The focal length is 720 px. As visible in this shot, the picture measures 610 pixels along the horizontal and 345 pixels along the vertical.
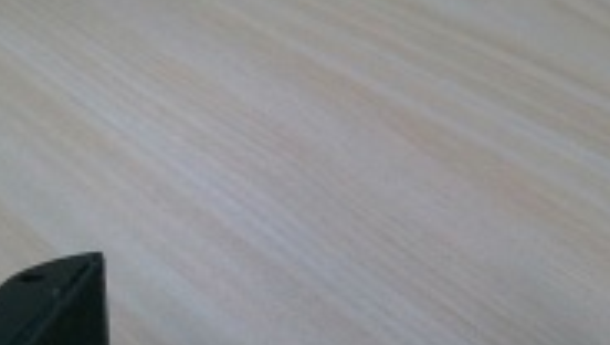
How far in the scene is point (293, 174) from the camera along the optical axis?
0.550 ft

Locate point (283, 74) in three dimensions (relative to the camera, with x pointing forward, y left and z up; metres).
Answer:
(0.188, 0.005, 0.025)

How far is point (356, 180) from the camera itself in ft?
0.547

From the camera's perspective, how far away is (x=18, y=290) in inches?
3.19

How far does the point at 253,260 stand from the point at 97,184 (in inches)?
1.61

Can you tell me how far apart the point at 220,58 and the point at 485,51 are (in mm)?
70

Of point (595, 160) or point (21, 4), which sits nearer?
point (595, 160)

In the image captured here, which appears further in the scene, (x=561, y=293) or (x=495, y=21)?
(x=495, y=21)

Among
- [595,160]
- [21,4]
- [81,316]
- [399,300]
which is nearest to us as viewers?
[81,316]

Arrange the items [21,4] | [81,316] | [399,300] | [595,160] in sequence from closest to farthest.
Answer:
[81,316]
[399,300]
[595,160]
[21,4]

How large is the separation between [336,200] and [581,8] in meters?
0.100

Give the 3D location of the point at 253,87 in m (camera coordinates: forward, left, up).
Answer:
(0.184, 0.013, 0.021)

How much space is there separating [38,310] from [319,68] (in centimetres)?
12.5

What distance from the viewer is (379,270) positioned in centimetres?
15.2

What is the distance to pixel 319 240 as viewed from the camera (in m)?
0.156

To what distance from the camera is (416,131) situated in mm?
177

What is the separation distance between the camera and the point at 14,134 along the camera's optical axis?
17.3 centimetres

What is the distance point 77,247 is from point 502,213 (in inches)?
3.68

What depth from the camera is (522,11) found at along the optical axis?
206mm

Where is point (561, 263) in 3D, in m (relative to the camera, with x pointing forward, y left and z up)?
(0.154, -0.056, -0.020)

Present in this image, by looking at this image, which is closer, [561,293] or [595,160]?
[561,293]

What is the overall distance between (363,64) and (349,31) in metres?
0.013

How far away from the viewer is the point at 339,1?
0.206 m
